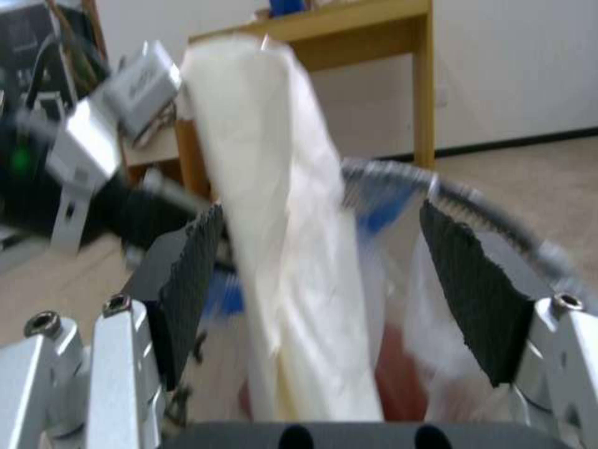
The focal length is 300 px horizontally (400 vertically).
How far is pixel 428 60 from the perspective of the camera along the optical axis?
1677 mm

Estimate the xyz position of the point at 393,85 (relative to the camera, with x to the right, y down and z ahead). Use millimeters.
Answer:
(656, -727, 2098)

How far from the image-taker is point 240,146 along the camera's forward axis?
0.590 ft

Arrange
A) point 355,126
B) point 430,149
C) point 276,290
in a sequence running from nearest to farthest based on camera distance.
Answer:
point 276,290 < point 430,149 < point 355,126

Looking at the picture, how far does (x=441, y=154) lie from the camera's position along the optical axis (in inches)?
82.49

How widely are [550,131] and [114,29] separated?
3.10 m

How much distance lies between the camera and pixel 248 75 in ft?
0.60

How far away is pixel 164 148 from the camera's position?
1.94 metres

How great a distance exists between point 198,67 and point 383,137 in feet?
7.01

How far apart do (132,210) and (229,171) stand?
57 mm

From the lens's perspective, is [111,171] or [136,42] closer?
[111,171]

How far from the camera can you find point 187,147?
194.3 cm

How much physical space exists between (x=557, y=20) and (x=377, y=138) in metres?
1.16

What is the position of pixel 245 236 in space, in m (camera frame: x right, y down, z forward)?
(-0.030, 0.005, 0.169)

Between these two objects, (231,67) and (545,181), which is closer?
(231,67)

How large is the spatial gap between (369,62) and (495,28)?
78.8cm

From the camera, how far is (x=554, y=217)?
1048mm

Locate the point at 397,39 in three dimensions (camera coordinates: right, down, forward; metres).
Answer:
(0.625, -0.886, 1.918)

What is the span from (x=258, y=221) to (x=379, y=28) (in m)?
1.98

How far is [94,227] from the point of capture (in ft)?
0.56

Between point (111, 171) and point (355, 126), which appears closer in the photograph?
point (111, 171)

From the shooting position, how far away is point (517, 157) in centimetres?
166.7

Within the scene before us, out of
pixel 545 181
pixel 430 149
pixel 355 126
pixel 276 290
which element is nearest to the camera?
pixel 276 290
